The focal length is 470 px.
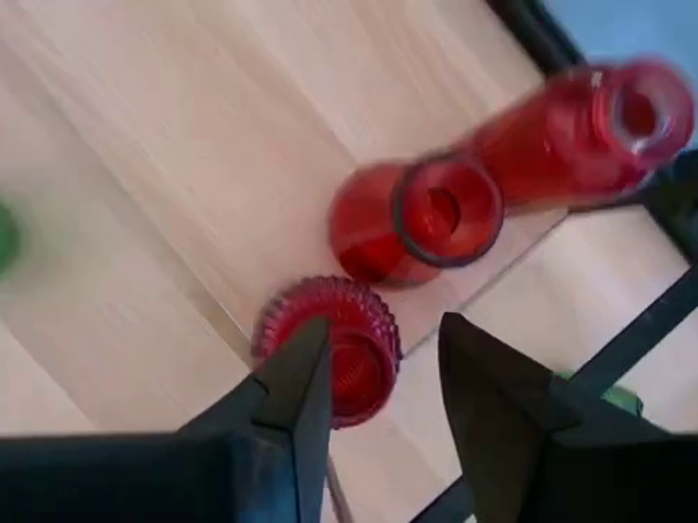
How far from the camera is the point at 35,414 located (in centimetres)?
28.0

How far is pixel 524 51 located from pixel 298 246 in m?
0.223

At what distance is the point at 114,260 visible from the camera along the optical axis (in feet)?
0.955

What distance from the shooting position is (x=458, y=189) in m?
0.183

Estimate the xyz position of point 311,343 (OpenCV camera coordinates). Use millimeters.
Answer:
(-7, 15, 87)

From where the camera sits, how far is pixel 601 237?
34.7 centimetres

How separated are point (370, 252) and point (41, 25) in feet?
0.709

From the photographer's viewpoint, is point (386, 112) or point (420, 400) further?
point (420, 400)

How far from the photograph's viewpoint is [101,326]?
11.36 inches

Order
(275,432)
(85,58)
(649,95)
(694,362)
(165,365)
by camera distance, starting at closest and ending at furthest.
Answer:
(275,432) < (649,95) < (85,58) < (165,365) < (694,362)

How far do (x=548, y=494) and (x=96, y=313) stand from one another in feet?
0.958

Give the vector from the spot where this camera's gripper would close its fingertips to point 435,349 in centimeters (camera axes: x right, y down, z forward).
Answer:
(5.2, 4.1, 21.5)

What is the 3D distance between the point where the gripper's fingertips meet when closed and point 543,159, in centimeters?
11.8

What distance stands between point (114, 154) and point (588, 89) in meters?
0.229

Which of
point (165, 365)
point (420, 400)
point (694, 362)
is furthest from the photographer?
point (694, 362)

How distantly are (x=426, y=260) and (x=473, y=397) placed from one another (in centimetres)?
10.1

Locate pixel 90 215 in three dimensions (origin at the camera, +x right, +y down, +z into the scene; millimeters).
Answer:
(-162, -29, 289)

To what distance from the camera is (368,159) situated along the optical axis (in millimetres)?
276

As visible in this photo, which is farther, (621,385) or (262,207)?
(621,385)

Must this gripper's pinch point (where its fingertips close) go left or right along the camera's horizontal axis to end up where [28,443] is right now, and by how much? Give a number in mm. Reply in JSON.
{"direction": "left", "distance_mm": 32}

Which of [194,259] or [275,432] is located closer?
[275,432]

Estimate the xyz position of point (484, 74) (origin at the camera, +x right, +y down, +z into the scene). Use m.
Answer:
(0.083, -0.115, 0.292)

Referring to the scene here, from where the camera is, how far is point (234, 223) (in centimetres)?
26.1

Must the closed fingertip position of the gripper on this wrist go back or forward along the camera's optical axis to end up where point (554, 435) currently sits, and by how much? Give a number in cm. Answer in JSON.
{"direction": "back", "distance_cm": 5.0}

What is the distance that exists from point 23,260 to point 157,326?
0.090 meters

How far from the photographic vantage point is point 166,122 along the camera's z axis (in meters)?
0.257

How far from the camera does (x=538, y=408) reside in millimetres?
66
